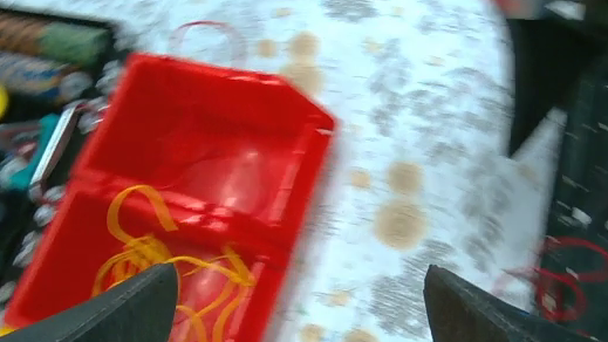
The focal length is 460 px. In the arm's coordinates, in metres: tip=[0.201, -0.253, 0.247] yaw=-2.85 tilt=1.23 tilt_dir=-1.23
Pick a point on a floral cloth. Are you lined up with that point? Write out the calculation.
Floral cloth: pixel (373, 22)
Spot straight below the gripper: (350, 341)
Offset right in the picture ≈ 0.033 m
Offset up in the picture ≈ 0.300 m
Picture right, in the arm's axes = (cos(yaw), sin(yaw)) = (cos(-2.85), sin(-2.85)) = (-0.958, -0.287)
Picture up, in the arm's axes = (-sin(yaw), cos(yaw)) = (0.287, -0.958)
Move = offset right × picture right + offset up × picture up = 0.033 × (-0.958, -0.287) + 0.300 × (0.287, -0.958) = (0.054, -0.297) m
Goal = tip + move = (0.201, -0.253) + (0.054, -0.297) = (0.255, -0.550) m
Length of the move = √(0.054² + (-0.297)²) = 0.302 m
Lined up (within 0.02 m)? 0.302 ≥ 0.02, so no
